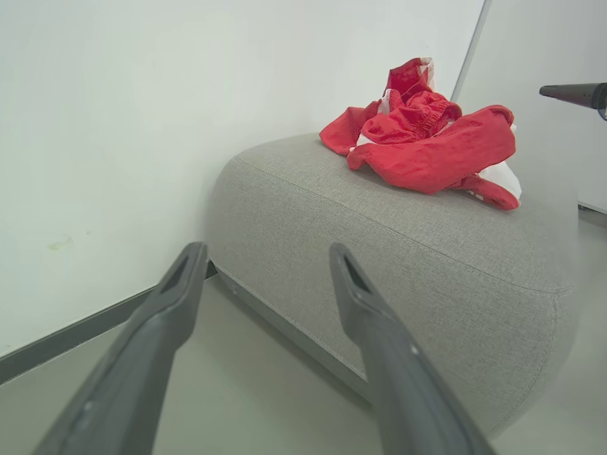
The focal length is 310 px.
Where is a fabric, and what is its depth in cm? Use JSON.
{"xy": [467, 263], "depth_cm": 34.4}
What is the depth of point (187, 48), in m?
0.47
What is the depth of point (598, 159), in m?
1.05
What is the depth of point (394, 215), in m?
0.40
